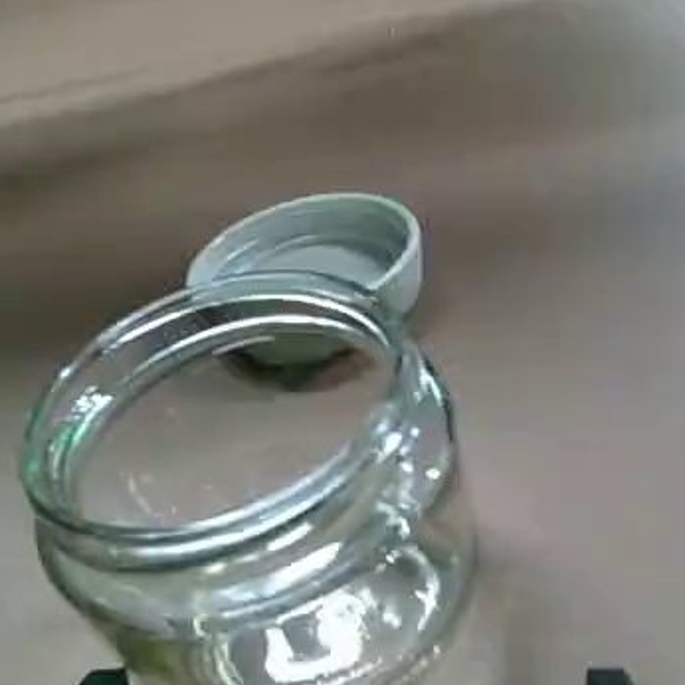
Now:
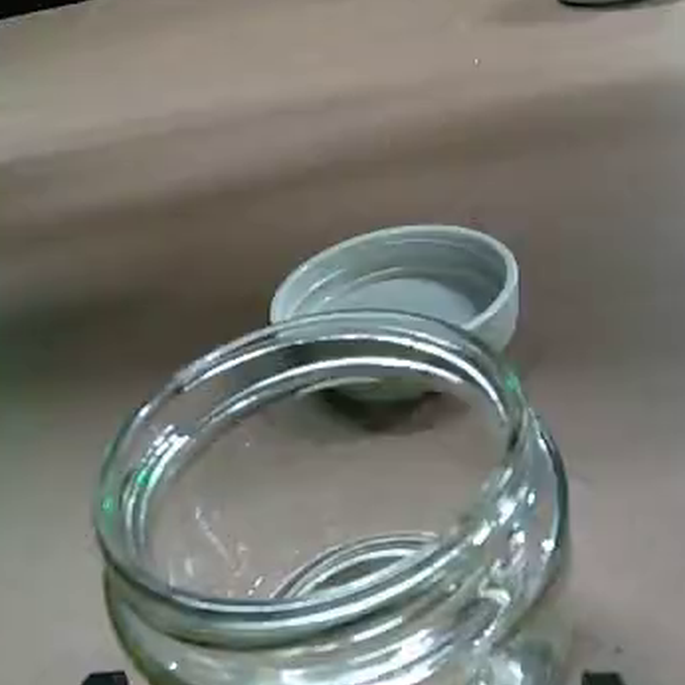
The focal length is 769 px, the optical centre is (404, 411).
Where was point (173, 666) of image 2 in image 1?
[102, 599]
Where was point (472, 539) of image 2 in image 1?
[364, 460]
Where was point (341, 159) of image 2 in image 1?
[263, 131]
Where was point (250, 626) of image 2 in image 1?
[168, 550]
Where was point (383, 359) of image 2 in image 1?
[289, 317]
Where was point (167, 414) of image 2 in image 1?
[88, 376]
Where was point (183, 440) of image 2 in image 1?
[105, 399]
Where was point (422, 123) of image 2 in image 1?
[342, 94]
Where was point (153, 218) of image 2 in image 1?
[77, 197]
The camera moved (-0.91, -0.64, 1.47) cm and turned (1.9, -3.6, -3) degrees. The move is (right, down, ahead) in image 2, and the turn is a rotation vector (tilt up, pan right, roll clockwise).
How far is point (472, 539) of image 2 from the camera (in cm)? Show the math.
Same point in image 1: (364, 460)
Lens distortion: small
With the camera's turn undone = (364, 460) rotated by (-1.9, 3.6, 3) degrees = (409, 485)
Parallax in x = 409 - 472 = -63 px
Pixels from centre = 409 - 404 = 5 px
Depth = (focal length · move right - pixels from centre · move ahead) / parallax = (769 · (-0.91) - 5 · 1.47) / (-63) = (-699.79 - 7.35) / (-63) = -707.14 / (-63) = 11.2 cm
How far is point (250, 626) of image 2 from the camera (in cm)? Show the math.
Same point in image 1: (168, 550)
Lens distortion: small
With the camera's turn undone = (168, 550) rotated by (-1.9, 3.6, 3) degrees = (211, 563)
Parallax in y = 563 - 626 = -63 px
Pixels from centre = 563 - 411 = 152 px
Depth = (focal length · move down - pixels from centre · move ahead) / parallax = (769 · (-0.64) - 152 · 1.47) / (-63) = (-492.16 - 223.44) / (-63) = -715.6 / (-63) = 11.4 cm
